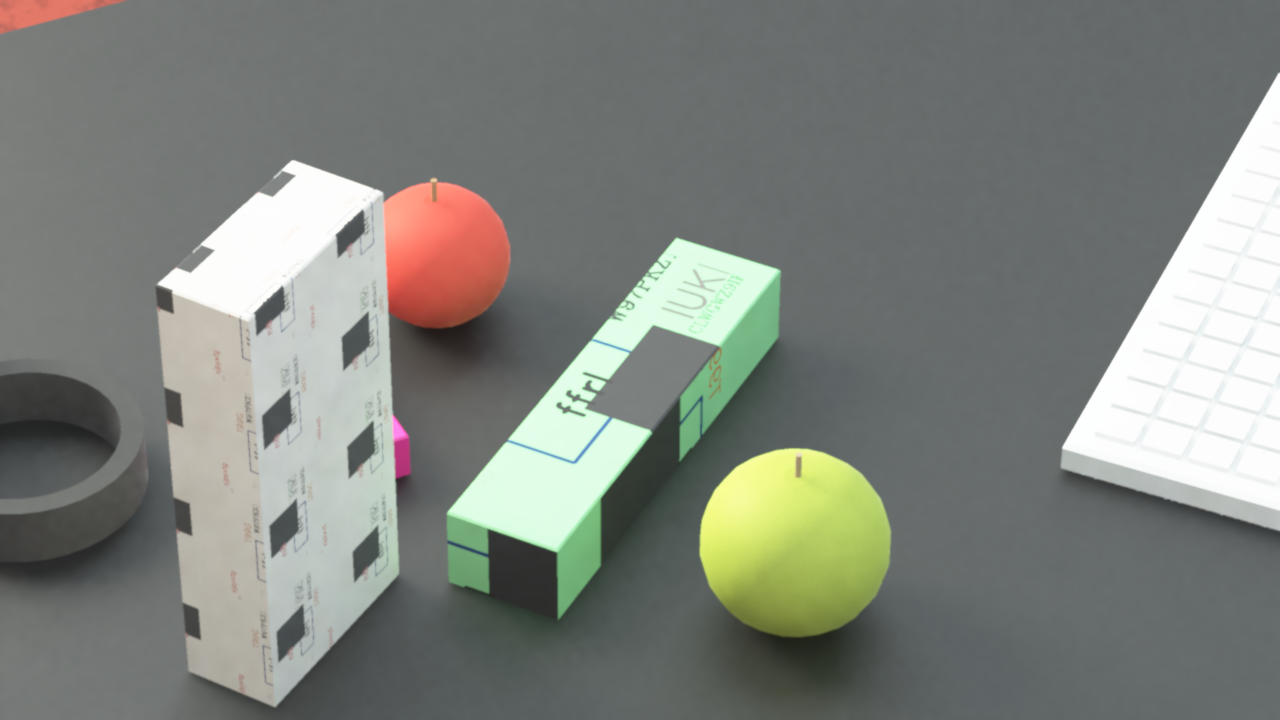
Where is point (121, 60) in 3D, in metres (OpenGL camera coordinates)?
(-0.229, 0.132, -1.814)

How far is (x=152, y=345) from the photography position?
165.7 centimetres

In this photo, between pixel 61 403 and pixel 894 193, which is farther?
pixel 894 193

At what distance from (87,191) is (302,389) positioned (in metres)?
0.338

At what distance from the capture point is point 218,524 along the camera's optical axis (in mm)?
1450

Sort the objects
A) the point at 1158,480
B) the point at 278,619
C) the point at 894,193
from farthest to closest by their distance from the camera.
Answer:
the point at 894,193
the point at 1158,480
the point at 278,619

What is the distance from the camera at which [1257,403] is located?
1.606 meters

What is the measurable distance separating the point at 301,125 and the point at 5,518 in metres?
0.300

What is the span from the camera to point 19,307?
1676 mm

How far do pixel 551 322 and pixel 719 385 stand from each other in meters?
0.090

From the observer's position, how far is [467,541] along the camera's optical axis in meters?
1.528

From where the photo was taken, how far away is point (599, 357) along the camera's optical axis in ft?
5.237

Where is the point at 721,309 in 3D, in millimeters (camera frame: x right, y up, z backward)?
(32, 20, -1620)

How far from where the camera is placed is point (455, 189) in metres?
1.652

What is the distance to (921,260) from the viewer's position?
67.09 inches

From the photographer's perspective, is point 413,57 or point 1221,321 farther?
point 413,57

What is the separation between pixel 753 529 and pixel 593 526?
0.248 ft

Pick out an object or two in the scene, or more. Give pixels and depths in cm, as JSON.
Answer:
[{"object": "box", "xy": [613, 429], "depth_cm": 156.2}]
